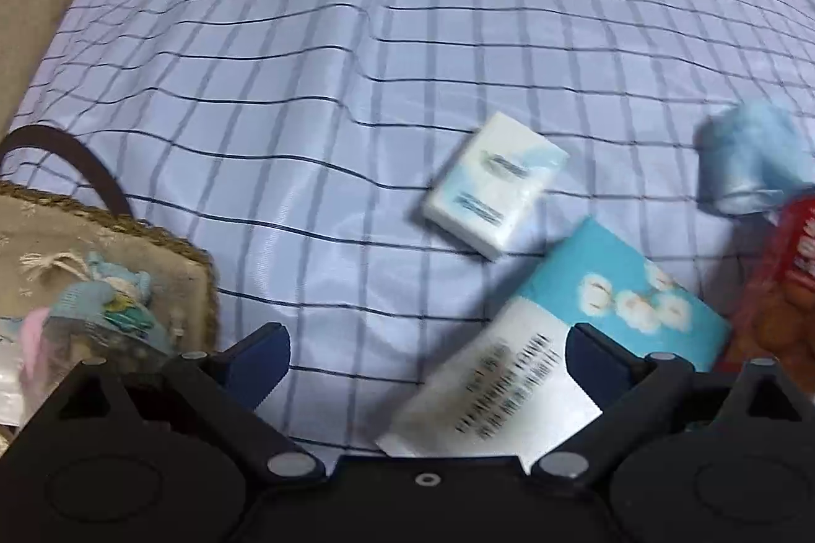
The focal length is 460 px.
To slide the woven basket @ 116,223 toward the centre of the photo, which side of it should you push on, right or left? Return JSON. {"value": "left"}
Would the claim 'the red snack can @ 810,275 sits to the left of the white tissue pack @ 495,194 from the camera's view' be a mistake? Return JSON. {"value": "yes"}
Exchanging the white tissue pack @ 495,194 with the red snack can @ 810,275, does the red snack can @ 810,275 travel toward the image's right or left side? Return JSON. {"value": "left"}
